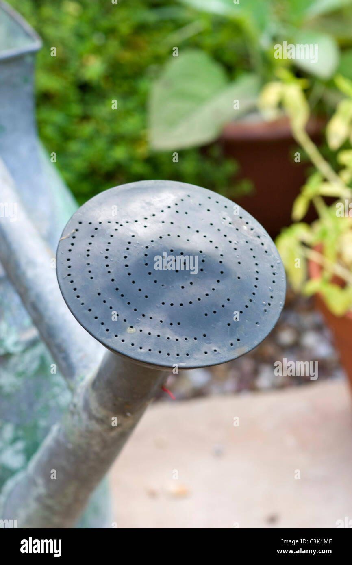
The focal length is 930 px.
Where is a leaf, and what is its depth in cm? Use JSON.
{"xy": [196, 101], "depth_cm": 145.3}
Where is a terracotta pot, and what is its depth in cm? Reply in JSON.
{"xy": [269, 167], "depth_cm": 153.5}
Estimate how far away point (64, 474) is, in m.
0.846
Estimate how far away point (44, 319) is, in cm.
83.9
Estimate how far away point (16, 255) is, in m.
0.850
